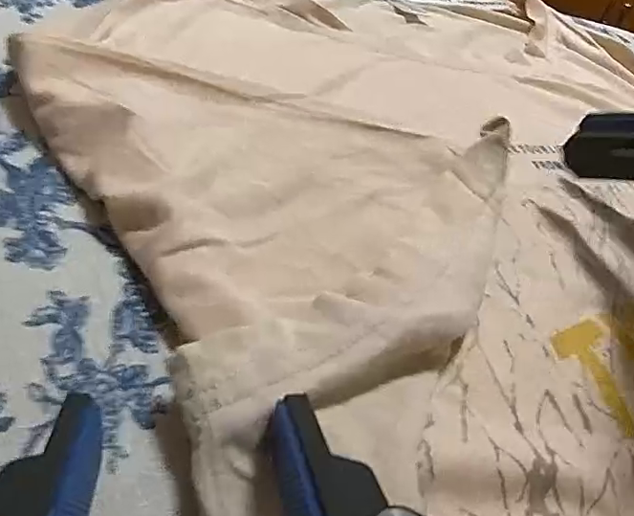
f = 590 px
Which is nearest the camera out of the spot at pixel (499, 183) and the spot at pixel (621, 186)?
The spot at pixel (499, 183)
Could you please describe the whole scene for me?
A beige garment with dark, branching line artwork and yellow lettering lies partly folded on a white cloth with a blue floral pattern. Black and blue gripper fingers reach in from the bottom of the view, and another dark object juts in from the right edge.
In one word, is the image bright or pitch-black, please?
Bright
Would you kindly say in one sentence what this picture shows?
It shows a rumpled, printed piece of clothing spread on a patterned cloth, with gripper fingers close to it.
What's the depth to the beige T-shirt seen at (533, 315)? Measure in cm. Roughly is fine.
20 cm
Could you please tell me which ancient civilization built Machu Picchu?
The Inca
